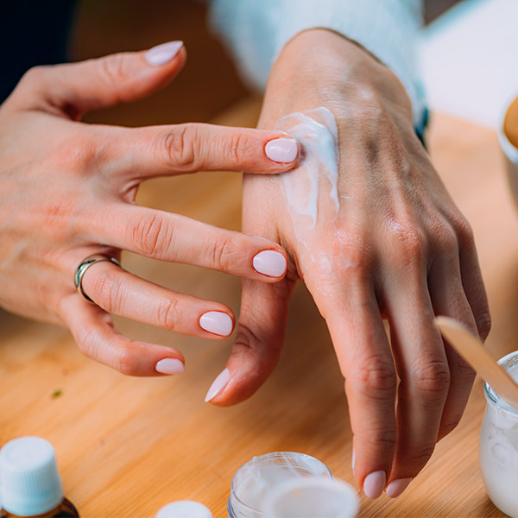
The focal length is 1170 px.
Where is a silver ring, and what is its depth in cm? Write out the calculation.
Position in the image: (86, 267)
Endpoints: (76, 287), (104, 254)
Apparent size = √((104 - 76)² + (287 - 254)²) = 43 px
Real size ≈ 2.0 cm
Distance from the camera = focal length × real size / apparent size = 1170 × 2.0 / 43 = 54.4 cm
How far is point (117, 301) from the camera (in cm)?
52.8
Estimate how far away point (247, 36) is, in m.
0.734
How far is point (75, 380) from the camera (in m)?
0.566
